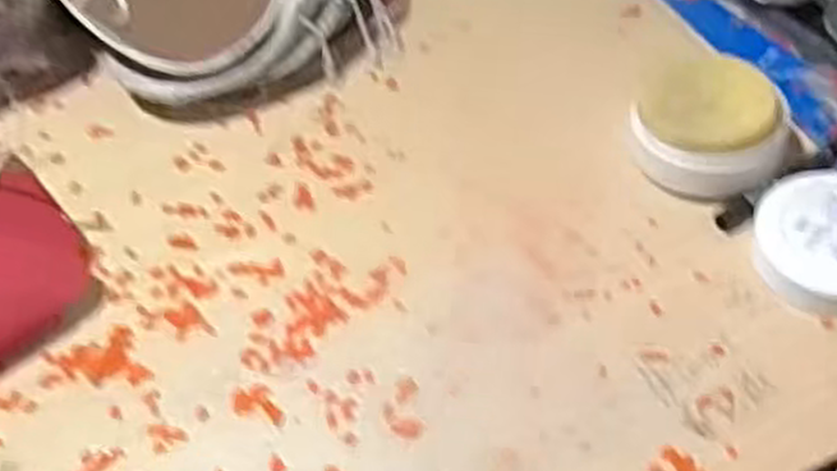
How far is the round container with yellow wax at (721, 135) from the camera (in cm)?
64.5
